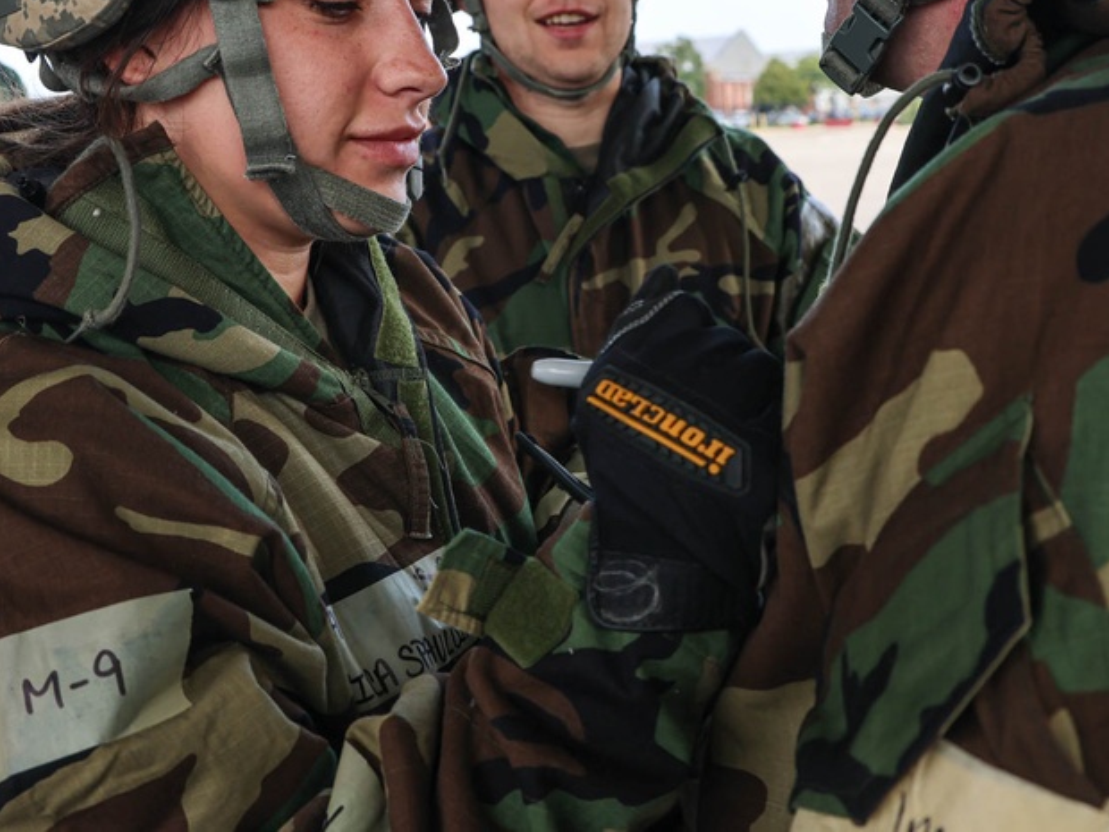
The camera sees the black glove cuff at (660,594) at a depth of 1.15 m.
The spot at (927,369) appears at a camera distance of 1.09 m.
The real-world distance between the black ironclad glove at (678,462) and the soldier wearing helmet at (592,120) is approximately 1.23 m.
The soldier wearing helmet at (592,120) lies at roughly 2.36 m from the camera.
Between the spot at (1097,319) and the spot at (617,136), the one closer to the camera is the spot at (1097,319).
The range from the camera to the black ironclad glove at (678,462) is 1.15 m.
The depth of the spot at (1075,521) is 1.04 m.
